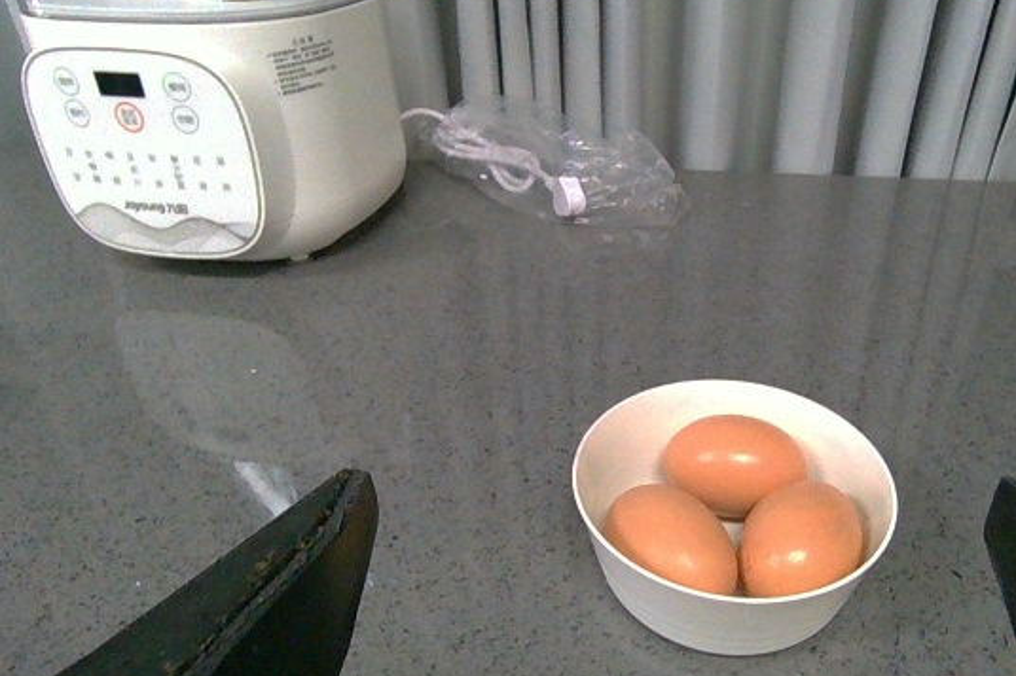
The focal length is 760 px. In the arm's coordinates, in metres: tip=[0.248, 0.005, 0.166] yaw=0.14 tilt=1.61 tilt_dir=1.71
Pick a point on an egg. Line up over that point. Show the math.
Egg: pixel (658, 527)
Where the gripper would land: below the picture
Gap right in the picture ≈ 0.006 m
Gap up in the picture ≈ 0.123 m
Picture right, in the arm's axes = (cos(yaw), sin(yaw)) = (cos(0.14), sin(0.14)) = (0.990, 0.140)
Picture up, in the arm's axes = (-sin(yaw), cos(yaw)) = (-0.140, 0.990)
Move = gap right * picture right + gap up * picture up = 0.006 * (0.990, 0.140) + 0.123 * (-0.140, 0.990) = (-0.011, 0.123) m
Goal = tip + move = (0.248, 0.005) + (-0.011, 0.123) = (0.237, 0.128) m
Length of the move = sqrt((-0.011)^2 + 0.123^2) = 0.123 m
Lined up before moving (within 0.02 m)? 0.123 >= 0.02, so no
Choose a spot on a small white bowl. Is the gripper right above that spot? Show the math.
Small white bowl: pixel (620, 447)
Where the gripper would land: below the picture
Gap right in the picture ≈ -0.006 m
Gap up in the picture ≈ 0.174 m
Picture right, in the arm's axes = (cos(yaw), sin(yaw)) = (cos(0.14), sin(0.14)) = (0.990, 0.140)
Picture up, in the arm's axes = (-sin(yaw), cos(yaw)) = (-0.140, 0.990)
Move = gap right * picture right + gap up * picture up = -0.006 * (0.990, 0.140) + 0.174 * (-0.140, 0.990) = (-0.030, 0.171) m
Goal = tip + move = (0.248, 0.005) + (-0.030, 0.171) = (0.218, 0.176) m
Length of the move = sqrt((-0.030)^2 + 0.171^2) = 0.174 m
Lined up (within 0.02 m)? 0.174 >= 0.02, so no
